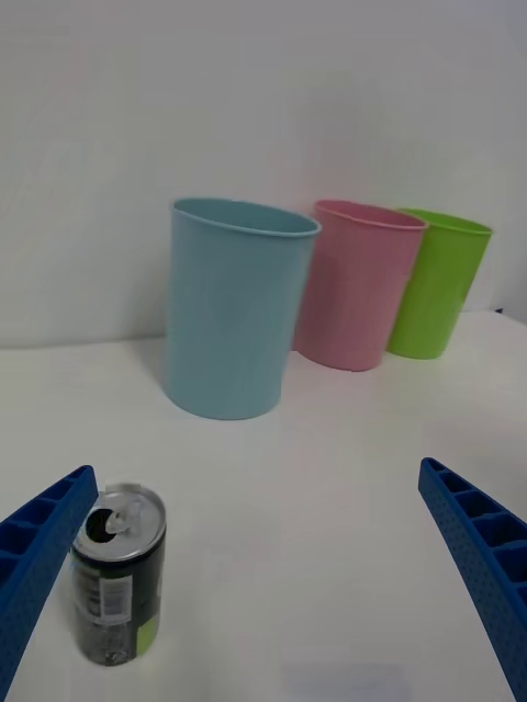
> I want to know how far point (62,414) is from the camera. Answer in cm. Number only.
46.4
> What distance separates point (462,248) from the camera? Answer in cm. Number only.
64.1
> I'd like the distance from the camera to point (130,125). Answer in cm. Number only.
50.5
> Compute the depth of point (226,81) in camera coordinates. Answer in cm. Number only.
53.1
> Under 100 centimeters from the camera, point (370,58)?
yes
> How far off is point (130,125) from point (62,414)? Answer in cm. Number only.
34.3
